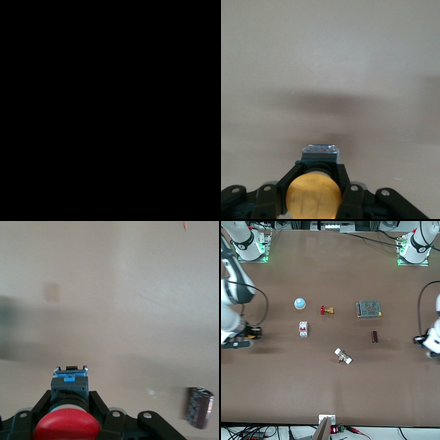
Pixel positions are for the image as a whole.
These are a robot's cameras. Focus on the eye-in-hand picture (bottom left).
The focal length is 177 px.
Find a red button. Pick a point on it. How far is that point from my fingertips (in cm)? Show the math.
Where the fingertips would meet: at (72, 399), depth: about 16.4 cm
Red button: at (67, 426), depth: about 9.9 cm
Forward = object depth - fingertip depth = 9.9 - 16.4 = -6.5 cm
Right of the fingertips: about 0.1 cm
Down from the fingertips: about -0.9 cm
Straight-line distance = sqrt(forward^2 + right^2 + down^2) = sqrt((-6.5)^2 + 0.1^2 + (-0.9)^2) = 6.6 cm
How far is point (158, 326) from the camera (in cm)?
28.9
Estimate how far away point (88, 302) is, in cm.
28.7
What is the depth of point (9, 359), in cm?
30.8
